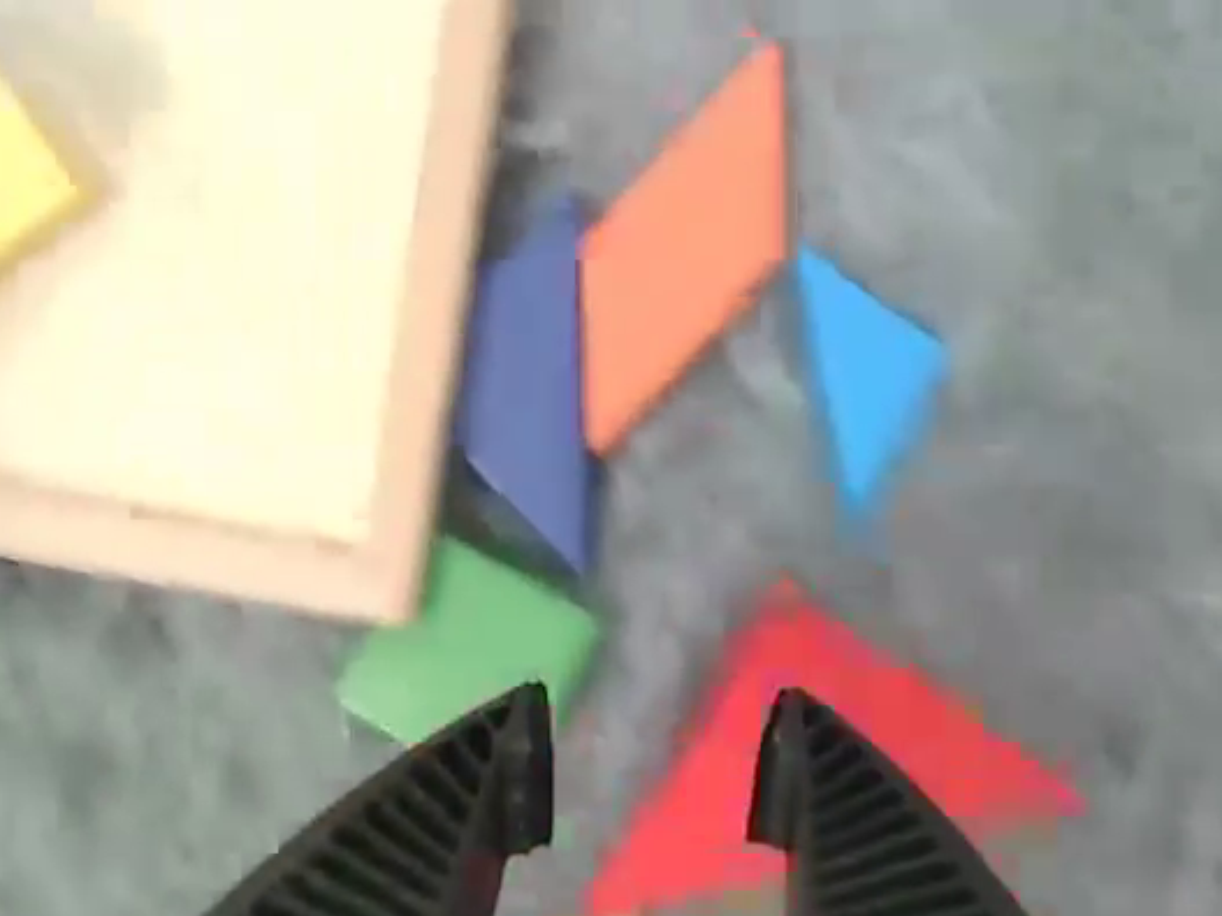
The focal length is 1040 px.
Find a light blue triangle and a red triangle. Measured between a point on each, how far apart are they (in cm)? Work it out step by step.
Light blue triangle: pixel (866, 374), depth ≈ 18.6 cm
Red triangle: pixel (905, 724), depth ≈ 19.3 cm
Difference in the image plane ≈ 6.4 cm
Depth difference = 19.3 − 18.6 = 0.7 cm
Total distance = √(difference in the image plane² + depth difference²) = √(6.4² + 0.7²) = 6.4 cm
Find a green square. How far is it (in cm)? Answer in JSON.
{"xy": [462, 662], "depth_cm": 18.0}
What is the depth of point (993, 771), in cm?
19.5
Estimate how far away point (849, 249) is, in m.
0.192
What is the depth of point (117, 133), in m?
0.176
